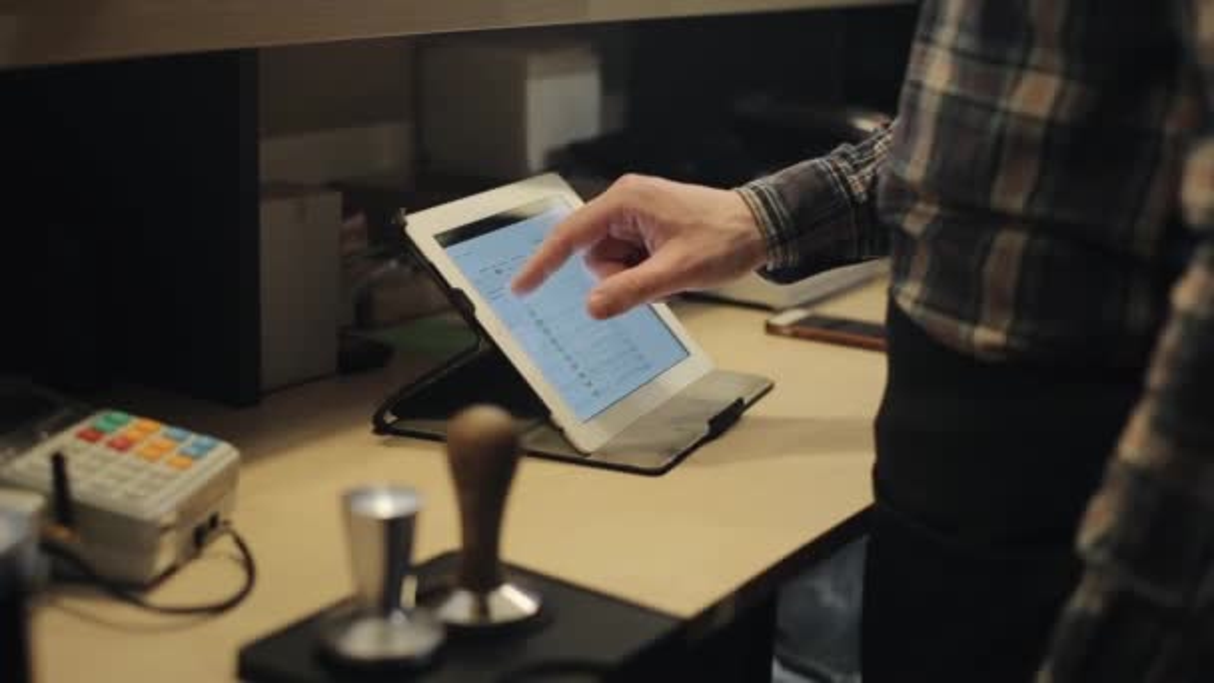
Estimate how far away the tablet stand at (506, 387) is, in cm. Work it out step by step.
Edges: (457, 304), (692, 452)
Physical span ≈ 19.5 cm
Span in the image = √((692 − 457)² + (452 − 304)²) = 278 px
Focal length ≈ 2690 px
Depth = focal length × physical span / span in the image = 2690 × 19.5 / 278 = 188.7 cm
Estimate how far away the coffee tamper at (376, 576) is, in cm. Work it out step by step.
Edges: (383, 485), (383, 666)
Physical span ≈ 9.8 cm
Span in the image = 666 − 485 = 181 px
Depth = focal length × physical span / span in the image = 2690 × 9.8 / 181 = 145.6 cm
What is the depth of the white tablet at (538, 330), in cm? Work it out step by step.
Edges: (474, 194), (648, 413)
Physical span ≈ 19.6 cm
Span in the image = √((648 − 474)² + (413 − 194)²) = 280 px
Depth = focal length × physical span / span in the image = 2690 × 19.6 / 280 = 188.3 cm
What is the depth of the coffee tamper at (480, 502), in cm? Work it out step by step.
Edges: (487, 405), (485, 627)
Physical span ≈ 12.4 cm
Span in the image = √((487 − 485)² + (627 − 405)²) = 222 px
Depth = focal length × physical span / span in the image = 2690 × 12.4 / 222 = 150.3 cm
